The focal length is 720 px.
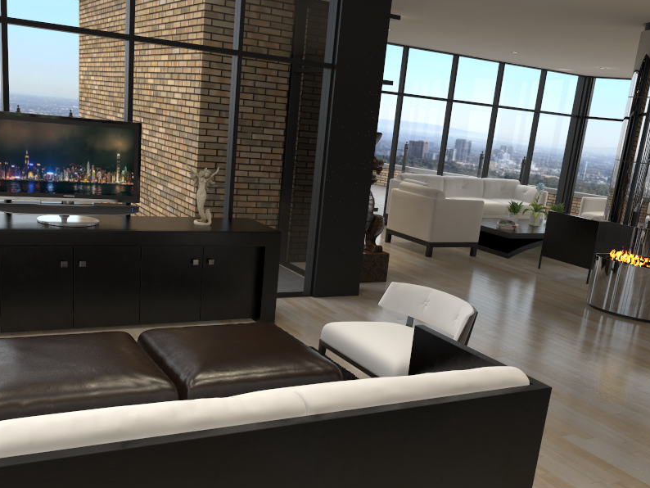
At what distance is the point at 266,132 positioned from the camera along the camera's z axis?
622cm

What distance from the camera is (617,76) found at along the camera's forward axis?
12.8 meters

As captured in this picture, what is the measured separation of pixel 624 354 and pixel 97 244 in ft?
13.7

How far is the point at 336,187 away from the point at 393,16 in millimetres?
2617

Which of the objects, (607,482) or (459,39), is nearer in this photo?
(607,482)

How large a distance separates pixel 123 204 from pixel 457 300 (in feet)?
8.41

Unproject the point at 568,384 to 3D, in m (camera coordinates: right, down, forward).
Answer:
(1.70, 0.98, 4.96)

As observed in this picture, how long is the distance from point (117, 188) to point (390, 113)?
22.9 ft

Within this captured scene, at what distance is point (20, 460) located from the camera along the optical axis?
69.1 inches

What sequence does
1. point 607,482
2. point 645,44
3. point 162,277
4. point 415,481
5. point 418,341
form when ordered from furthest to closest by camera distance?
point 645,44
point 162,277
point 607,482
point 418,341
point 415,481

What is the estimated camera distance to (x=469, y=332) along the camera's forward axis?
13.4ft

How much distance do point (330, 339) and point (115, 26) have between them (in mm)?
2899

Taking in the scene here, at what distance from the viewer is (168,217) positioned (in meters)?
5.72

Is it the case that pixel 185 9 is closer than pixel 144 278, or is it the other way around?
pixel 144 278

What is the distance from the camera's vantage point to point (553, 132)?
13.3 m

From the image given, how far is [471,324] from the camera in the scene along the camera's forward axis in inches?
157

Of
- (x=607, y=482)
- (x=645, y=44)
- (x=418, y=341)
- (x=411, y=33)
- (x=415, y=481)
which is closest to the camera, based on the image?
(x=415, y=481)

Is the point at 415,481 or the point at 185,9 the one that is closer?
the point at 415,481

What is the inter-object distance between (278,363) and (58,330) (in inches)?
90.1

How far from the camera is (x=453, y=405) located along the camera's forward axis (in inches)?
95.5

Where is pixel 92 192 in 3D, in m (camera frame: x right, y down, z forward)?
(-1.63, -0.36, 5.13)

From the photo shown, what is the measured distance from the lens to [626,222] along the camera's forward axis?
7.01 m

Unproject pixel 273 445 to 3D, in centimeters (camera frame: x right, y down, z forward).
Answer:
(-15, 59, 210)
